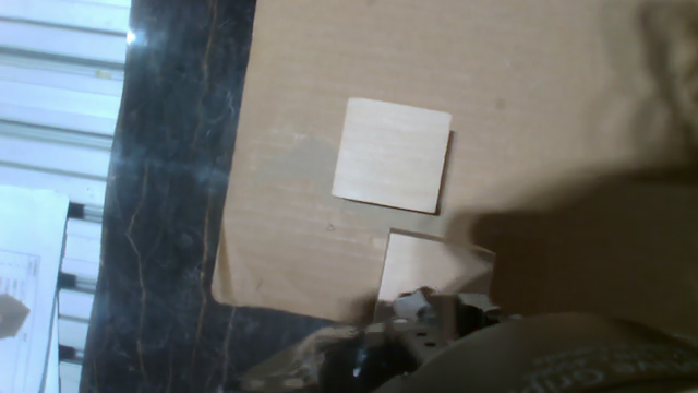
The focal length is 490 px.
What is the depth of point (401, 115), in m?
0.232
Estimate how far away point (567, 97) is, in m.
0.277
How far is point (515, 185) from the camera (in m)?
0.279
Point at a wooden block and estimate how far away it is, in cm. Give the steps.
Pixel: (394, 145)
Endpoints: (341, 145), (443, 164)
Size in pixels = sqrt((443 - 341)^2 + (164 - 145)^2) = 104 px
Real size: about 4.9 cm
Depth = focal length * real size / size in pixels = 490 * 4.9 / 104 = 23.1 cm
